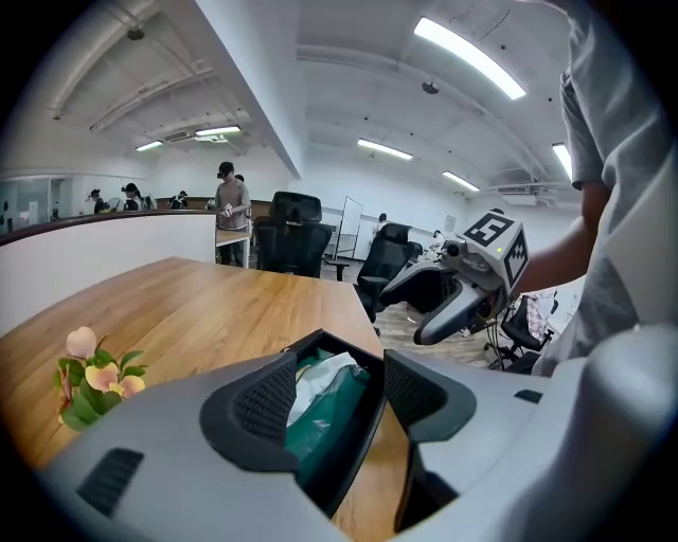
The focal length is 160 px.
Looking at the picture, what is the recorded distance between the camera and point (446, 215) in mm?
4601

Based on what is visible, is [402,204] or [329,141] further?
[402,204]

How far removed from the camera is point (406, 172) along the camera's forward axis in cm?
417.9

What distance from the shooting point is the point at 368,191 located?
4279mm

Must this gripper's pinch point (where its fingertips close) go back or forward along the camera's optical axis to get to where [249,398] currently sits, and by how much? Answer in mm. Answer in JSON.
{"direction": "back", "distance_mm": 51}

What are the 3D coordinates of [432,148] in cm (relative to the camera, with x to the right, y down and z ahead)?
(234.5, -308.3, 307.3)

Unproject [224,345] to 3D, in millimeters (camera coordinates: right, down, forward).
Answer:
(-232, 151, 263)

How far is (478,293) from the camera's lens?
0.148m

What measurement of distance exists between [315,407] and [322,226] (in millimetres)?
1012

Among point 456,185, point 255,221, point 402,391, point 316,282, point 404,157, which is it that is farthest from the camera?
point 456,185

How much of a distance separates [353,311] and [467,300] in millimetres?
393

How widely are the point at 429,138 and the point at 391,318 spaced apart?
4023 mm

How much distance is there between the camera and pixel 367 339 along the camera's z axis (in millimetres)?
385

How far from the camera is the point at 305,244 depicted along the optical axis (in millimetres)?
1064

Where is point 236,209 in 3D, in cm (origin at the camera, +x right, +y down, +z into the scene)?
(-143.4, -87.2, 192.5)

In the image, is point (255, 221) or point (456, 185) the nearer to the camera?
point (255, 221)

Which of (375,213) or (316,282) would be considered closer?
(316,282)

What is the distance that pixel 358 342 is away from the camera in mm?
367

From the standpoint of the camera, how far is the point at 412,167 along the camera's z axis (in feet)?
13.495

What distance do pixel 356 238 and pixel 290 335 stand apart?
447.6 centimetres

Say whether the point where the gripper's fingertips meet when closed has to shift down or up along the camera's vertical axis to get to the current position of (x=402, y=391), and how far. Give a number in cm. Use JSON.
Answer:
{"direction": "down", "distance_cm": 2.3}

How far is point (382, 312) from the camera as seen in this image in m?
2.122

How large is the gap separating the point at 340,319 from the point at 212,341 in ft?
1.084

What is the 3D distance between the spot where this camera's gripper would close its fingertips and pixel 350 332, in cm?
30.9

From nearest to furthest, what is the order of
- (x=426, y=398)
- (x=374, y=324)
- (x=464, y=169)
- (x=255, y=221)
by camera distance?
(x=426, y=398) < (x=255, y=221) < (x=374, y=324) < (x=464, y=169)

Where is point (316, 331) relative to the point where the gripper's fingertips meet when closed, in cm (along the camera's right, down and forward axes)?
(-4.4, 4.1, 12.7)

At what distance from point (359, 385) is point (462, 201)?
21.707 feet
